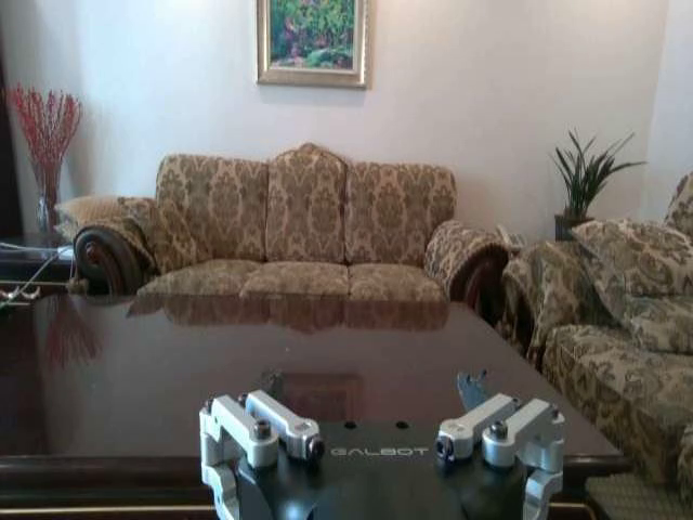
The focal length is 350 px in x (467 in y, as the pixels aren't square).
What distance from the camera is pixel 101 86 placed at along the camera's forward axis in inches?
101.59

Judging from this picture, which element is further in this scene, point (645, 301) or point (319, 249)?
point (319, 249)

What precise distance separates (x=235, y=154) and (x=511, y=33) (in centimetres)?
218.0

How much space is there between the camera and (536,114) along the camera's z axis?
2690 mm

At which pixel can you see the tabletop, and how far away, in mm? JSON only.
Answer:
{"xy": [129, 379], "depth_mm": 857}

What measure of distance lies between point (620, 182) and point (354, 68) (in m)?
2.214

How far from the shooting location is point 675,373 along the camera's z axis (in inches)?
42.68

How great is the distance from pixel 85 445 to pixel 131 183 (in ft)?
8.101

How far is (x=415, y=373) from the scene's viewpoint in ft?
3.087

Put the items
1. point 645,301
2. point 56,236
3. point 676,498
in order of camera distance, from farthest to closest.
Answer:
point 56,236 → point 645,301 → point 676,498

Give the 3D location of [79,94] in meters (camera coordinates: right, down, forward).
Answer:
(-2.010, -0.952, 2.584)

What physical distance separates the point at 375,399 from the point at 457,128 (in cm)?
225.9

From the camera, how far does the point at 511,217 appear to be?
278.5cm

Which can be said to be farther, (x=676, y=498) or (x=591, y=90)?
(x=591, y=90)

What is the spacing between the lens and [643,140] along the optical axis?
8.990 ft

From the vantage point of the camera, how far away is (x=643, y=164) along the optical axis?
2.756 m

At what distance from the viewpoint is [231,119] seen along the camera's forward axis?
264.1cm

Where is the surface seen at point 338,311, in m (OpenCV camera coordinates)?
(-0.047, 0.132, 1.376)
